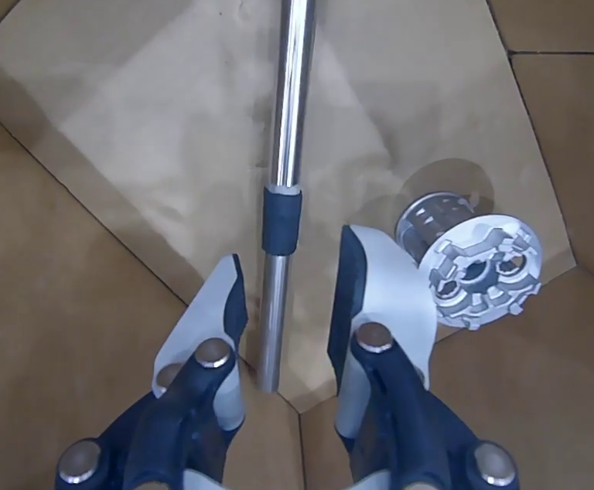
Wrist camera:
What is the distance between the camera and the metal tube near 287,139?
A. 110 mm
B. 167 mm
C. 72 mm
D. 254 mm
B
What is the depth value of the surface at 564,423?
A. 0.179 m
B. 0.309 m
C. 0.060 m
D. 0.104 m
A
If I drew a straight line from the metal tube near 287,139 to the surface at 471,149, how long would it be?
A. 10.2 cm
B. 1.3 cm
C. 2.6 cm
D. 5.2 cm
A
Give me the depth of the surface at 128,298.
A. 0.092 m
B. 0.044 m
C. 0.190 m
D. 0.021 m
C
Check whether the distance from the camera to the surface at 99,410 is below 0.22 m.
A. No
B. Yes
B
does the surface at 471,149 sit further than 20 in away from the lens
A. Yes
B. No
B
